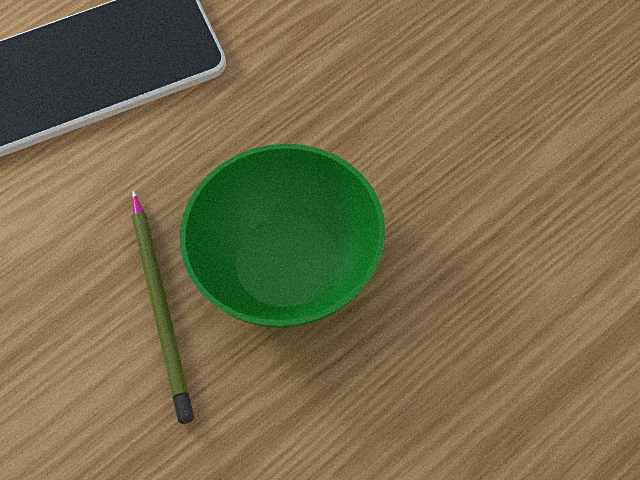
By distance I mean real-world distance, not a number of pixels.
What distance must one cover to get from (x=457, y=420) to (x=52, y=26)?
336mm

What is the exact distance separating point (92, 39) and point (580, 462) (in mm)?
368

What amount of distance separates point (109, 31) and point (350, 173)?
187 millimetres

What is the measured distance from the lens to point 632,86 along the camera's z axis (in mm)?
698

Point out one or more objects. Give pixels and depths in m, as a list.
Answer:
- pen (162,314): 0.636 m

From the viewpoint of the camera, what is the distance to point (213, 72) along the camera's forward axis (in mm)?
708

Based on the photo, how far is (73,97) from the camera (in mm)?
703

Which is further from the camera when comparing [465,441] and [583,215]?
[583,215]

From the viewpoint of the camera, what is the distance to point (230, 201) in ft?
2.146

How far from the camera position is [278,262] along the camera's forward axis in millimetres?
651

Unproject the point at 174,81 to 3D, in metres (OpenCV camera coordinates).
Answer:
(-0.084, -0.091, 0.704)

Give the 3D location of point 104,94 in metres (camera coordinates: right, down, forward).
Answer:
(-0.124, -0.084, 0.703)

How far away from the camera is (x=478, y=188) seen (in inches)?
26.43

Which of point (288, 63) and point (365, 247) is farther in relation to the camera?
point (288, 63)

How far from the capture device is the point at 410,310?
2.097ft

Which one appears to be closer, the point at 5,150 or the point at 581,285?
the point at 581,285

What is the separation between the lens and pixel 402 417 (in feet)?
2.008
